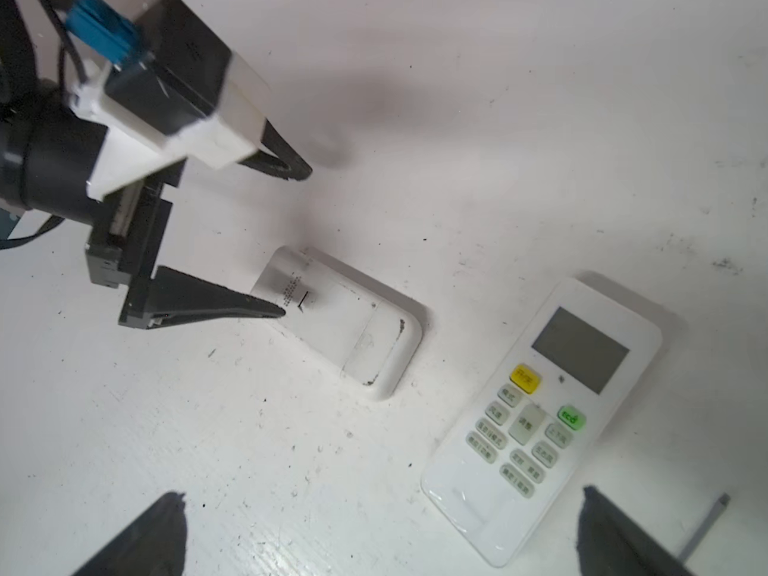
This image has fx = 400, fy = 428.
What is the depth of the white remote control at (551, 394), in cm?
18.5
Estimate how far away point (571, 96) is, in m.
0.265
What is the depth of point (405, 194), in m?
0.292
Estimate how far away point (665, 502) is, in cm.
17.7
